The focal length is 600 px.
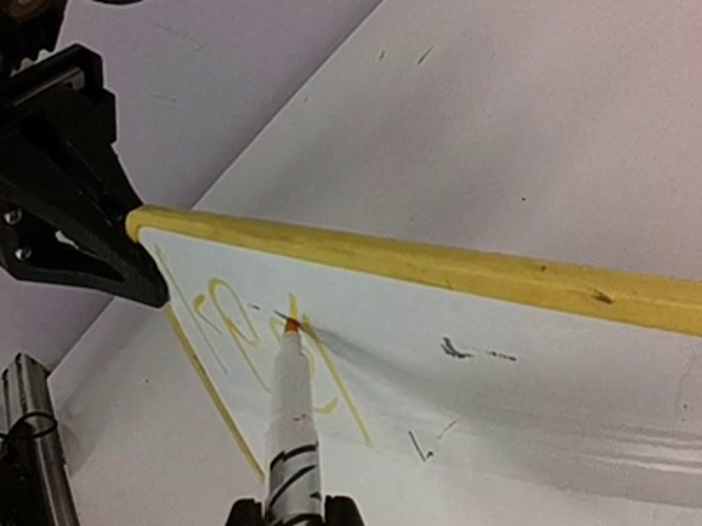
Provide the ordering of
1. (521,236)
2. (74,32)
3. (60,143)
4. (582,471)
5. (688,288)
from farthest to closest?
(74,32) → (521,236) → (60,143) → (582,471) → (688,288)

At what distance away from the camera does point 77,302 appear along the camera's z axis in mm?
637

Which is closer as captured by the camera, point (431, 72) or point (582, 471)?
point (582, 471)

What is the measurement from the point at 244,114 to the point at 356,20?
0.594ft

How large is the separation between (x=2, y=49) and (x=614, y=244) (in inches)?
12.33

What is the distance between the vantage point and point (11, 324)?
60.6 cm

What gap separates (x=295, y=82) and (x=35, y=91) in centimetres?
49.6

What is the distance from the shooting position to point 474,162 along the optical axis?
0.43m

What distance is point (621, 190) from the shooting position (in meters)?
0.34

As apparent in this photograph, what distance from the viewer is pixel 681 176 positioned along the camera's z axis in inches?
12.47

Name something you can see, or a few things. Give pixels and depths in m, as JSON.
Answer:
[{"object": "marker", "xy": [290, 443], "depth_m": 0.097}]

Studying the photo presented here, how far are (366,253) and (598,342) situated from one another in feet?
0.14

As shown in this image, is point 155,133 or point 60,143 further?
point 155,133

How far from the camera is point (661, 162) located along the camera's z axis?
33.1cm

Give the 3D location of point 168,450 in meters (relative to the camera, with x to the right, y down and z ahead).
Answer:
(-0.139, 0.147, 0.436)

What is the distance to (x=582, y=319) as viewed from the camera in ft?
0.26

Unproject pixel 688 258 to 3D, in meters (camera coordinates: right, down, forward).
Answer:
(0.181, 0.000, 0.288)

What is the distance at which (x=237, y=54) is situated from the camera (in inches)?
24.65
